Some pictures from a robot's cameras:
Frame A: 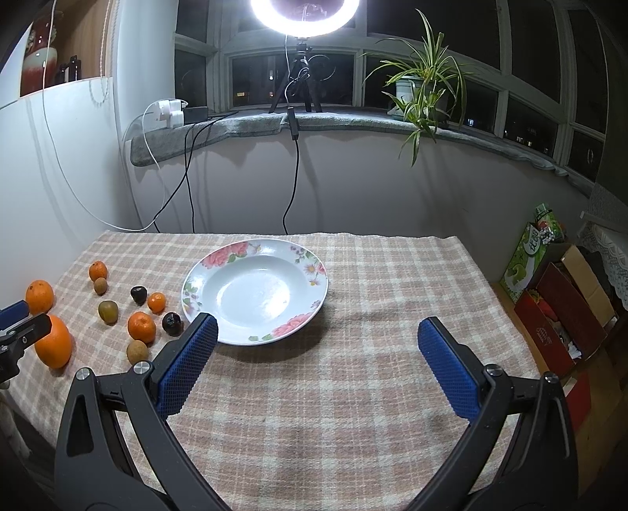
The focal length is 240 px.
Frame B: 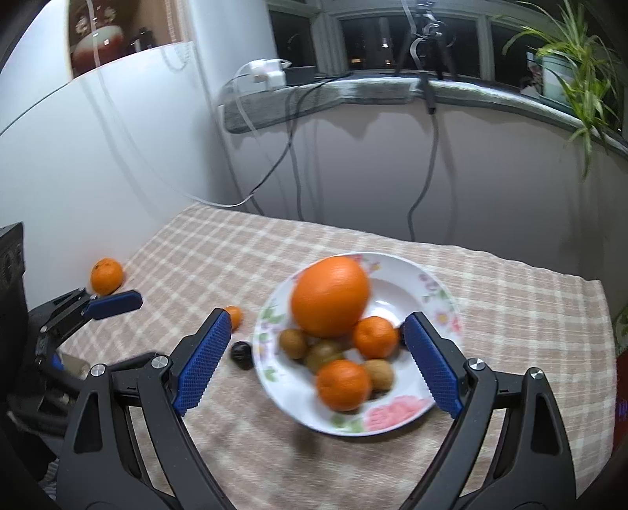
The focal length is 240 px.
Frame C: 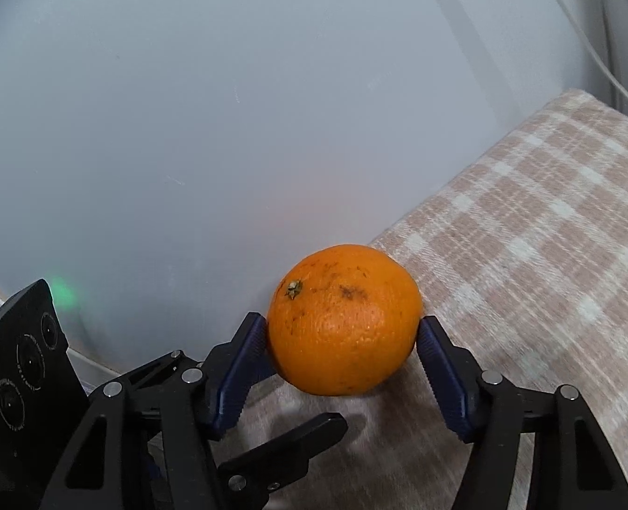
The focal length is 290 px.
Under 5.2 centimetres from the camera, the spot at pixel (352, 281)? Nope
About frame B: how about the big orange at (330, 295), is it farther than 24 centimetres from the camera Nope
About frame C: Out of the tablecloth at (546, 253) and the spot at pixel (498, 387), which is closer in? The spot at pixel (498, 387)
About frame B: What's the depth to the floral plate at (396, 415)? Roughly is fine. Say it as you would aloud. Thirteen centimetres
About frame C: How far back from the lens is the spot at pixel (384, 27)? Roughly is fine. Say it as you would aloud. Eleven centimetres
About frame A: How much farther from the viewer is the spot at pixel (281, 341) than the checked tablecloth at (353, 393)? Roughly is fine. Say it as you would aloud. Five centimetres
